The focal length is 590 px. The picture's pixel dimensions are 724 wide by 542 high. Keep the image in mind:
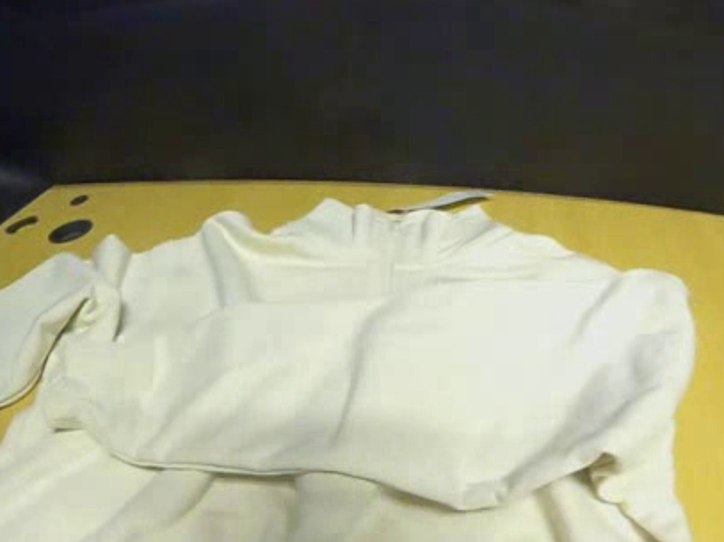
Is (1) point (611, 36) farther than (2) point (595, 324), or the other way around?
(1) point (611, 36)

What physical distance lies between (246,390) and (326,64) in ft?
1.17

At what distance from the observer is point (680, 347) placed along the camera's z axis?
327 millimetres

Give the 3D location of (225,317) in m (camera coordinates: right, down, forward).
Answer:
(-0.099, 0.037, 0.400)

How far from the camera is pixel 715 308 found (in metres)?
0.43

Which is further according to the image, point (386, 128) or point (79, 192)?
point (79, 192)

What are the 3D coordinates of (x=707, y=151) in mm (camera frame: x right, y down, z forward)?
(359, -151, 506)

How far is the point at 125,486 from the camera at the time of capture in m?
0.28

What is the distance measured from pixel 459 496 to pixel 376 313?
0.545ft

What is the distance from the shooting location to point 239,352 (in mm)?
365

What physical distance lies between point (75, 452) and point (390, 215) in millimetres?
386

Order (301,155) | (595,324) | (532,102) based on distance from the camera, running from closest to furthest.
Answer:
(595,324) < (532,102) < (301,155)

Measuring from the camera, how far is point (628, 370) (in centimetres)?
32.0

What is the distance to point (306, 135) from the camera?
586 millimetres

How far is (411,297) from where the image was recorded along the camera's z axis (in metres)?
0.41

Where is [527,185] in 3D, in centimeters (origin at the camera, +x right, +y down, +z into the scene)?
(18.0, -10.8, 59.7)

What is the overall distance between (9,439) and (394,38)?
48.4 centimetres

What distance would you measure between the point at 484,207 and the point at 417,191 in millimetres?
78

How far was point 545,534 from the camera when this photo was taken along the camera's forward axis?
0.25m

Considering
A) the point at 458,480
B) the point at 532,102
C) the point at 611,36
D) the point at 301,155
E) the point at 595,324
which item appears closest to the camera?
the point at 458,480

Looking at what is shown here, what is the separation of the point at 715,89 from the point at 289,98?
0.42 m

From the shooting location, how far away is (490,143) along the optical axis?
55.9 cm

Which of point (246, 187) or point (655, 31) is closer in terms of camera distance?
point (655, 31)
